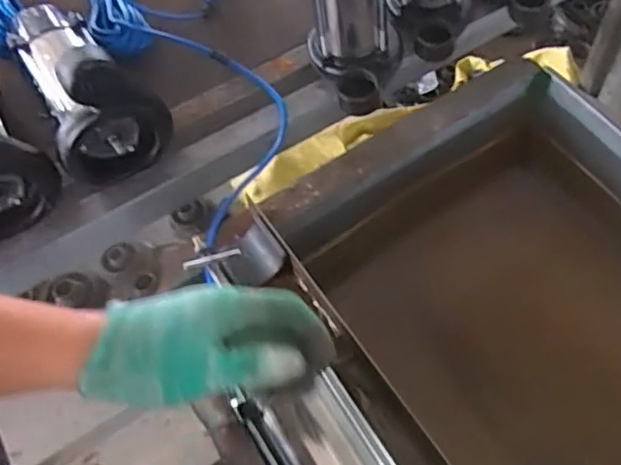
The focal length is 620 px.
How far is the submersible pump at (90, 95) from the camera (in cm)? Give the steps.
Edge pixels: (44, 4), (120, 181)
Physical size ≈ 22.0 cm
Apparent size = √((120 − 44)² + (181 − 4)²) = 193 px
Distance from the camera = focal length × physical size / apparent size = 620 × 22.0 / 193 = 70.7 cm
